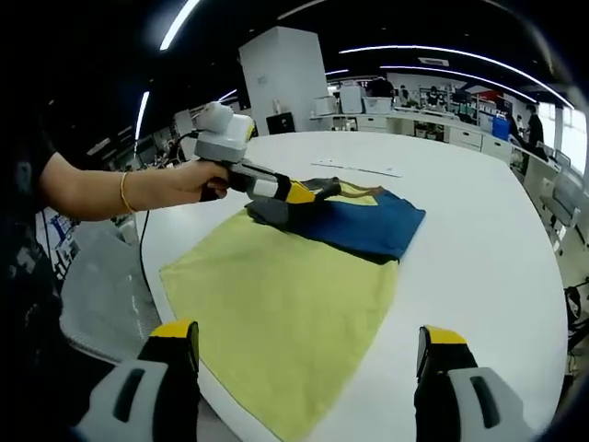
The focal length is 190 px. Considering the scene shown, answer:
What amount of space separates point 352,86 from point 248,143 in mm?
1621

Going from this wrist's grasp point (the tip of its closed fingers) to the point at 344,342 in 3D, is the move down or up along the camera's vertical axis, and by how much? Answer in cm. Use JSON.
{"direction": "down", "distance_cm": 5.2}

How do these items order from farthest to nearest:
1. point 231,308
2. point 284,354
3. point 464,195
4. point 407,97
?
point 407,97, point 464,195, point 231,308, point 284,354

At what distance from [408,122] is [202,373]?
4.745 m

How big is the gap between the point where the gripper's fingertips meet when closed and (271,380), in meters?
0.098

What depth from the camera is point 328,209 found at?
0.361m

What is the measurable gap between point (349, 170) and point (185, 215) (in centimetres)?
49.6

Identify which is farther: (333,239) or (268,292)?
(333,239)

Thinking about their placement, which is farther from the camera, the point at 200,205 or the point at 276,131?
the point at 276,131

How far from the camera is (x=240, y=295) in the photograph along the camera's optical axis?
24.4 centimetres

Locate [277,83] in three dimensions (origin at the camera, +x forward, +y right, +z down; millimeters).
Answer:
(2270, -415, -2324)

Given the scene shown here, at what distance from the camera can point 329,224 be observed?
0.326 meters

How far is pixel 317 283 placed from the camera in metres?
0.239

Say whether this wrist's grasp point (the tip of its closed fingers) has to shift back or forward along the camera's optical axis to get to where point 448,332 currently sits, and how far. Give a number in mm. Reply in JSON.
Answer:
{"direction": "back", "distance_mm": 52}

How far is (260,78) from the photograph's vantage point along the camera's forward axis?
2.335 metres

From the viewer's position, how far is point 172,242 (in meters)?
0.391

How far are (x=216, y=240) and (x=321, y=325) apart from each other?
266mm

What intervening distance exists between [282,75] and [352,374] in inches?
130.92

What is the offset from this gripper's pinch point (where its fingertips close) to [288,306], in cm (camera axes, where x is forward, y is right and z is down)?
(9.1, -3.0, 2.8)

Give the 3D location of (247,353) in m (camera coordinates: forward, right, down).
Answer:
(0.177, -0.062, 0.127)

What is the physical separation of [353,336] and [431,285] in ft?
0.377

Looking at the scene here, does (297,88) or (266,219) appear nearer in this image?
(266,219)

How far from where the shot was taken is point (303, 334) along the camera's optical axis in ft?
0.613

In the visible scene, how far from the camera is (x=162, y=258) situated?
0.349 m

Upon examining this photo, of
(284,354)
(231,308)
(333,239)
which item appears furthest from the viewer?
(333,239)

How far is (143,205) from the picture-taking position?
192 mm

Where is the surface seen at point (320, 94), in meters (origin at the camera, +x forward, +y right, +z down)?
(2.705, 0.276, -2.444)
